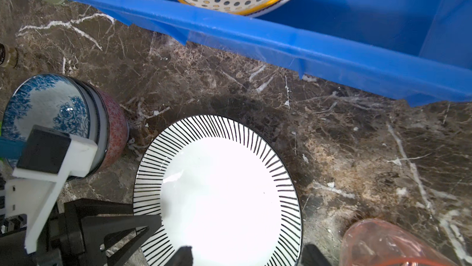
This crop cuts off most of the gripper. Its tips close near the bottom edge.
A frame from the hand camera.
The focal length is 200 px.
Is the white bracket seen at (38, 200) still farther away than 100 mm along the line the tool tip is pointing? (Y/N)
N.
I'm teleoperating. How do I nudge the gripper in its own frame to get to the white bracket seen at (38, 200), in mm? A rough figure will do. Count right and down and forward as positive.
[-168, 24, 63]
